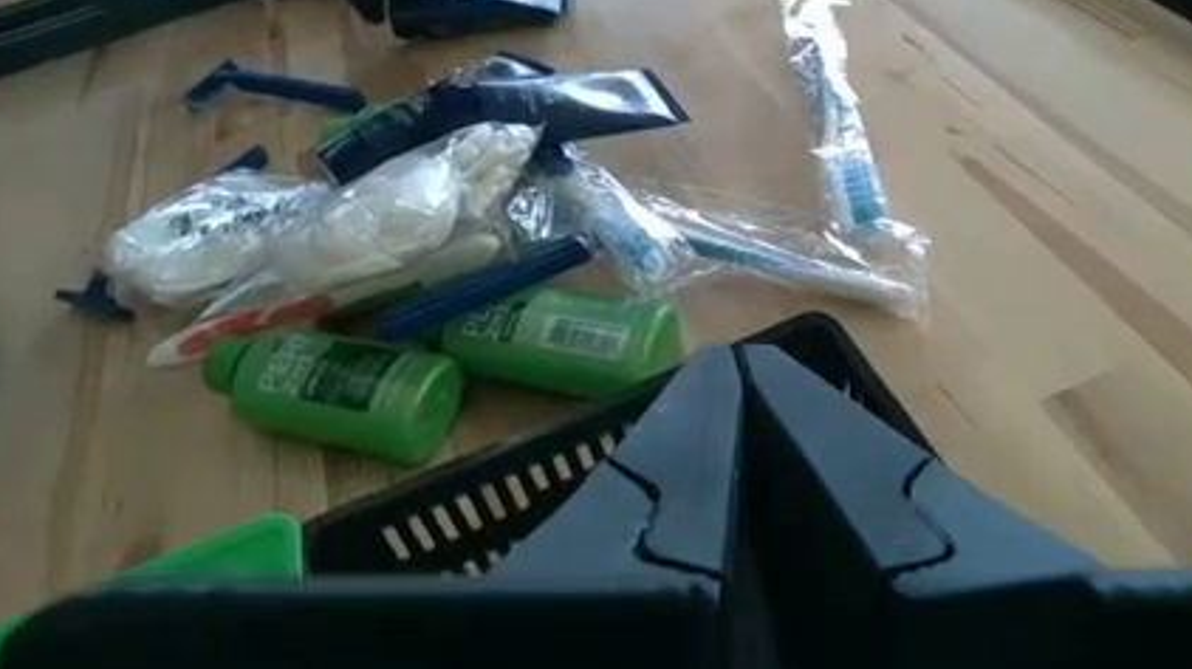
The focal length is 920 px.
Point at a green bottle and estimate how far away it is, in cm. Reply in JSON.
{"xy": [357, 393], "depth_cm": 30.4}
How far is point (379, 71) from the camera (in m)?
0.509
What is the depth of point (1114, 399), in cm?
27.9
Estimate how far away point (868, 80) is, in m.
0.422
